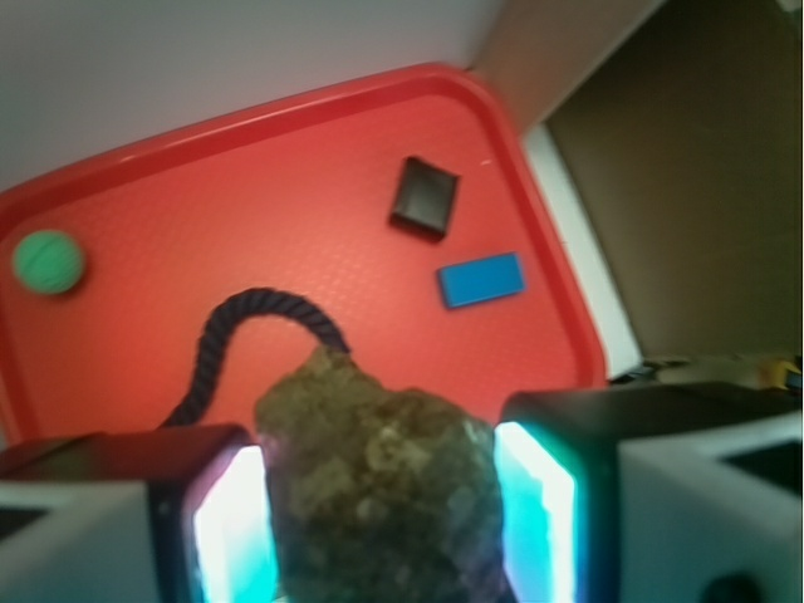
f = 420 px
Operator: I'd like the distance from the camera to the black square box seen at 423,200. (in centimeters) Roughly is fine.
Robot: about 28cm
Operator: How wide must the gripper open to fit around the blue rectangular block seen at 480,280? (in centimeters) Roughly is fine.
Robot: about 3cm
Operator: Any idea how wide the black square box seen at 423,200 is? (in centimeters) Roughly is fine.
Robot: about 4cm
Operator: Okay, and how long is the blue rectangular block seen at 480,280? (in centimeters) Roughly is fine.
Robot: about 6cm
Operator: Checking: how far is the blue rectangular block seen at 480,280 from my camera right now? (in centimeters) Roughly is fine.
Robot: about 29cm
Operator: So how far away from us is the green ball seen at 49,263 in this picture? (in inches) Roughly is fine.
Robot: about 10in
